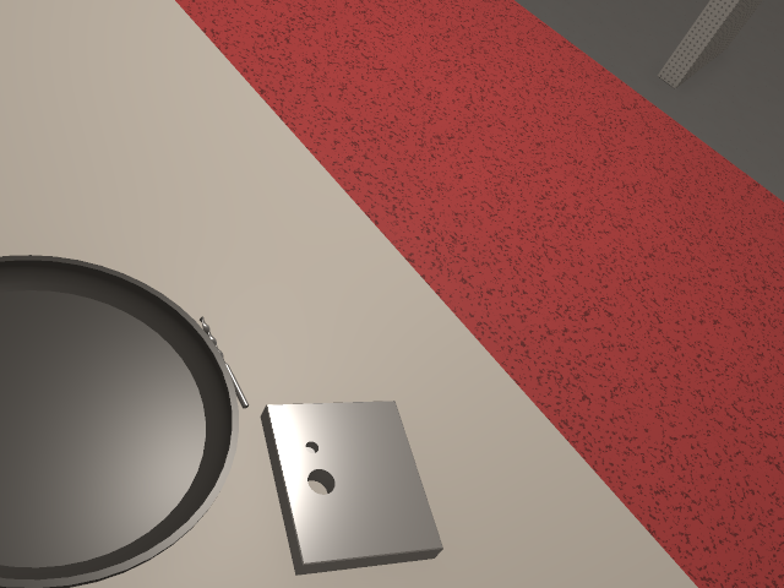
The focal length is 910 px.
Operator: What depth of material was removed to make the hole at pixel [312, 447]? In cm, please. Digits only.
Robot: 0.5
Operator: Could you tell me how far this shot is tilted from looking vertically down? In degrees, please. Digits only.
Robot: 47
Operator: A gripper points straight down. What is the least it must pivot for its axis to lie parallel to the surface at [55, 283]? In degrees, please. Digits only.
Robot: 61
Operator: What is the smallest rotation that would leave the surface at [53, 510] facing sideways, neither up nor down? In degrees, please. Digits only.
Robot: 90
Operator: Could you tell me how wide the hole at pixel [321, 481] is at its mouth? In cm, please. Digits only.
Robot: 1.3
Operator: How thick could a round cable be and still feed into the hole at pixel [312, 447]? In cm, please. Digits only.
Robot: 0.6
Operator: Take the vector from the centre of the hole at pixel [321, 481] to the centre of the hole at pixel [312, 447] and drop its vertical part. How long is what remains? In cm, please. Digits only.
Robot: 1.8
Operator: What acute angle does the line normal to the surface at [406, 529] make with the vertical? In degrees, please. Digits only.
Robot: 0
